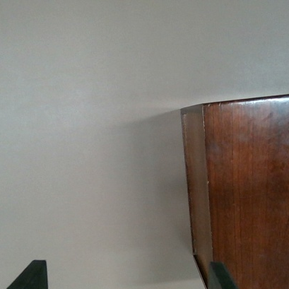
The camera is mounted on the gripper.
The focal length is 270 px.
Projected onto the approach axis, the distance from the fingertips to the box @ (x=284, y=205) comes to 0.247 metres.
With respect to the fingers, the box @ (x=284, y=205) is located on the right.
